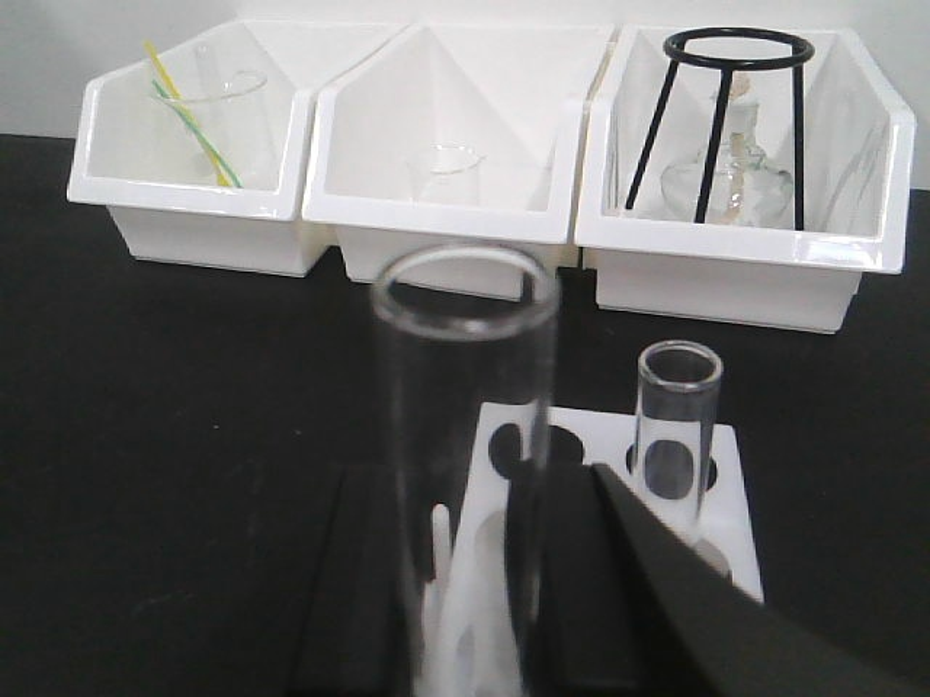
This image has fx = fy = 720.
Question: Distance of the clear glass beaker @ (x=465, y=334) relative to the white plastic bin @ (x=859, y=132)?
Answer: Roughly 40.5 centimetres

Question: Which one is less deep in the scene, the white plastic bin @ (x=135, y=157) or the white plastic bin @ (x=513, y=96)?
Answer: The white plastic bin @ (x=135, y=157)

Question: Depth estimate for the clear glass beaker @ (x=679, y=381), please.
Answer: Roughly 15.6 centimetres

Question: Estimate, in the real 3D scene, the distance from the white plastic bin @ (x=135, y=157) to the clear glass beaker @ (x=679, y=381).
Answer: Roughly 43.2 centimetres

